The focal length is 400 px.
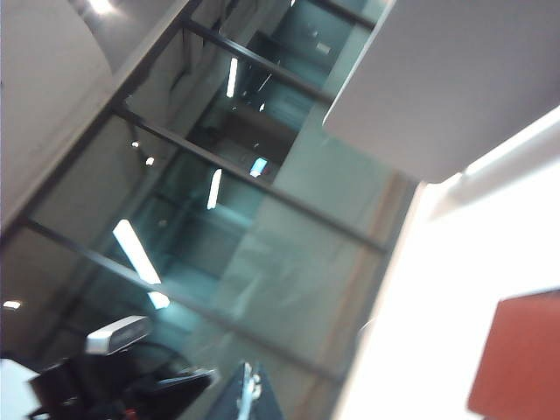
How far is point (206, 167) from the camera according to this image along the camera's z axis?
3.232m

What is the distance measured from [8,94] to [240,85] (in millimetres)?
1923

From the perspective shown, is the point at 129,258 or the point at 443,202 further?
the point at 129,258

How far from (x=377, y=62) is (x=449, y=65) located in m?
0.123

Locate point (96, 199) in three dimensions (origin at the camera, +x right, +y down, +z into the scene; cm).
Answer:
(-141.8, -7.3, 300.9)

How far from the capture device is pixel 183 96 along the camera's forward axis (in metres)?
3.589

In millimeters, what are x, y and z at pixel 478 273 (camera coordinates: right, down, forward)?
(329, 110, 681)

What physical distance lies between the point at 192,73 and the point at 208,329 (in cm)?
232.3

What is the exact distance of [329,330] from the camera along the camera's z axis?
2.804 meters

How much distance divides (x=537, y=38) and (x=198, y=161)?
2893mm

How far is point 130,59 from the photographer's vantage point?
3.026m

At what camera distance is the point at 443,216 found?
0.920m

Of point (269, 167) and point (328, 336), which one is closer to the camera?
point (328, 336)

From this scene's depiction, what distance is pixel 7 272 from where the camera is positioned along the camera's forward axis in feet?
8.881

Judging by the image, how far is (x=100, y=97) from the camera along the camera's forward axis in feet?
9.408

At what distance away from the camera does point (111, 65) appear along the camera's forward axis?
286.3cm

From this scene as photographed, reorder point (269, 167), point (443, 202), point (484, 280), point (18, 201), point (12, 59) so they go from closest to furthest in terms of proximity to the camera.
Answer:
point (484, 280), point (443, 202), point (12, 59), point (18, 201), point (269, 167)

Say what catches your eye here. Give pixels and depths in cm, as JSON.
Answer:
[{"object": "red book", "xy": [521, 359], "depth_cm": 43.9}]
